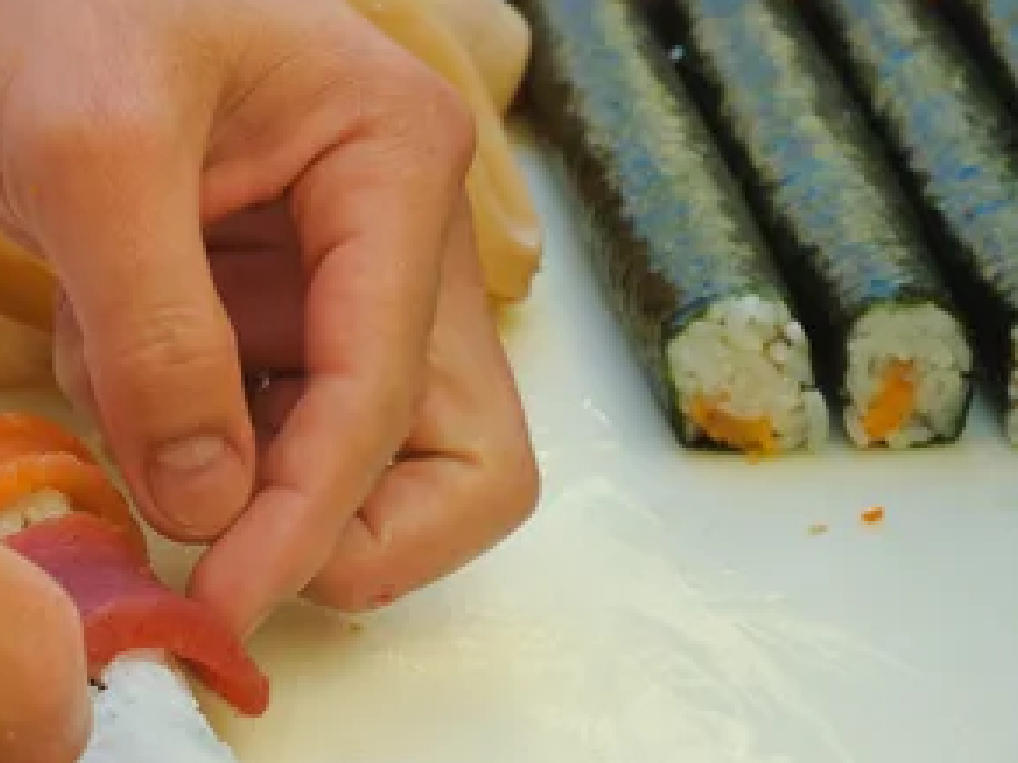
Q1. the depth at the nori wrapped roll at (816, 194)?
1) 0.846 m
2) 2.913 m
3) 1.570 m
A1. 1) 0.846 m

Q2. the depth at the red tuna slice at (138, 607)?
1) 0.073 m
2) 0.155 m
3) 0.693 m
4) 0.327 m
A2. 3) 0.693 m

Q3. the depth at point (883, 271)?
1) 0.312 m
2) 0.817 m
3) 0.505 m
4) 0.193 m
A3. 2) 0.817 m

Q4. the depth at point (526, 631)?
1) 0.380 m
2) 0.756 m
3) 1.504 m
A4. 2) 0.756 m

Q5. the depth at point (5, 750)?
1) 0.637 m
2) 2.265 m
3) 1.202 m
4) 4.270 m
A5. 1) 0.637 m

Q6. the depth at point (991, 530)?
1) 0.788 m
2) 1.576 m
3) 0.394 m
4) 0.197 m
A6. 1) 0.788 m

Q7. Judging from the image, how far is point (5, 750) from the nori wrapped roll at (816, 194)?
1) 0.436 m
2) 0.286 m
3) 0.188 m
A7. 2) 0.286 m

